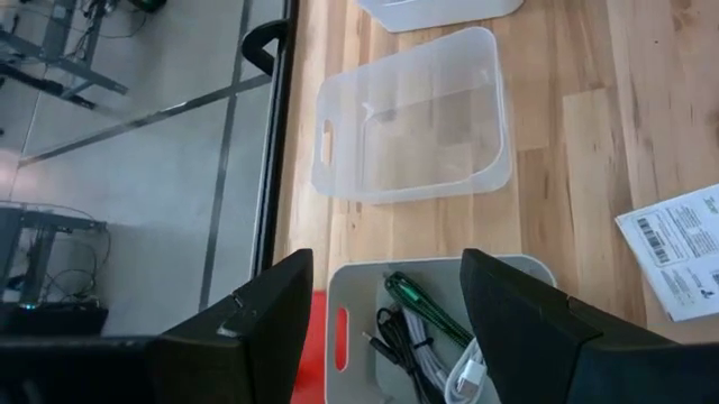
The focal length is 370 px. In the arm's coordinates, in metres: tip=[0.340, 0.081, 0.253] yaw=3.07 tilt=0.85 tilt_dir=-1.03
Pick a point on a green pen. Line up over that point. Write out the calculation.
Green pen: pixel (429, 311)
Where the gripper would land: (539, 302)
Gap right in the image ≈ -0.092 m
Gap up in the image ≈ -0.007 m
Image right, in the arm's axes = (cos(yaw), sin(yaw)) = (cos(3.07), sin(3.07)) = (-0.997, 0.072)
Image up, in the arm's axes = (-sin(yaw), cos(yaw)) = (-0.072, -0.997)
Move = gap right × image right + gap up × image up = -0.092 × (-0.997, 0.072) + (-0.007) × (-0.072, -0.997) = (0.092, 0.000) m
Goal = tip + move = (0.340, 0.081) + (0.092, 0.000) = (0.432, 0.081) m
Distance to move = √(0.092² + 0.000²) = 0.092 m
Lined up before the move (within 0.02 m)? 0.092 ≥ 0.02, so no
